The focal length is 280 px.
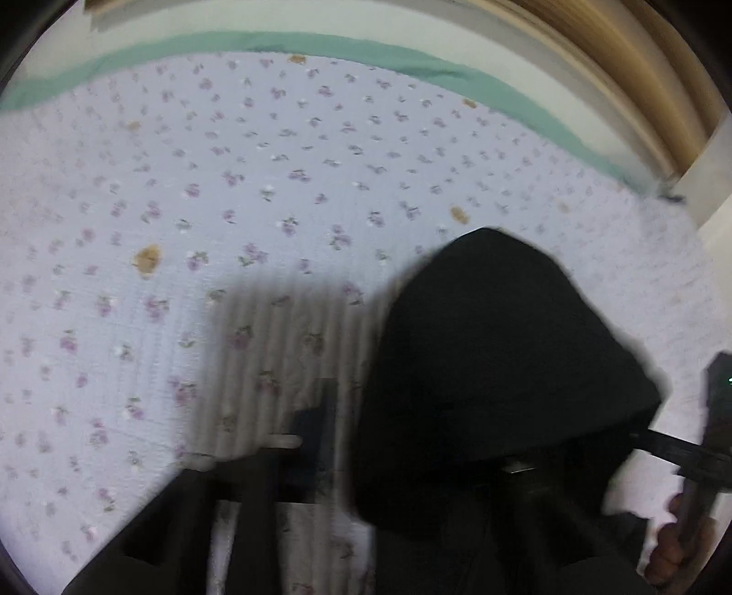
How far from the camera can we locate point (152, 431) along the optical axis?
4.54 inches

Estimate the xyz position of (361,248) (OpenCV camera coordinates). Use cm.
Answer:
(0.0, -4.3, 19.4)

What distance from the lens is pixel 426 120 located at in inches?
10.49

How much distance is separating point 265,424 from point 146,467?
0.081 m

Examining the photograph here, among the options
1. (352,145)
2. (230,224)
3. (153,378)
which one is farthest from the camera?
(352,145)

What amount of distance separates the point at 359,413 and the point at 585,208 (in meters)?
0.426

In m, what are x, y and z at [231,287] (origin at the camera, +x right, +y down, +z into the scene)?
(-0.079, -0.014, 0.160)

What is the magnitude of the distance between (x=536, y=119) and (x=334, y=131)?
382 millimetres

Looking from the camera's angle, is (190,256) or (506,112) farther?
(506,112)

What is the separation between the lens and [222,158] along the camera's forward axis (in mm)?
189

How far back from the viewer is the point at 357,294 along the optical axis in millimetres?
181

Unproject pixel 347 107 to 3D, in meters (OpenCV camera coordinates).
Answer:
(-0.014, -0.212, 0.242)

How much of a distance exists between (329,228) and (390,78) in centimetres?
26.8

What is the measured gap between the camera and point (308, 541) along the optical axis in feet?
0.386

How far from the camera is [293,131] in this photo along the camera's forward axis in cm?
21.5

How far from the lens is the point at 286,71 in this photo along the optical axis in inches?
9.47

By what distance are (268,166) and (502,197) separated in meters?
0.234

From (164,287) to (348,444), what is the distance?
0.147 meters

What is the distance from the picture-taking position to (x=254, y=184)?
189 millimetres

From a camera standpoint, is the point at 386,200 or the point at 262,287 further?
the point at 386,200

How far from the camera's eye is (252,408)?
5.52 inches

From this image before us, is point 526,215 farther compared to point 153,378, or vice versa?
point 526,215

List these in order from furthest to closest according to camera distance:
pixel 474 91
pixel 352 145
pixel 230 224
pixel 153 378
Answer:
pixel 474 91 > pixel 352 145 > pixel 230 224 > pixel 153 378
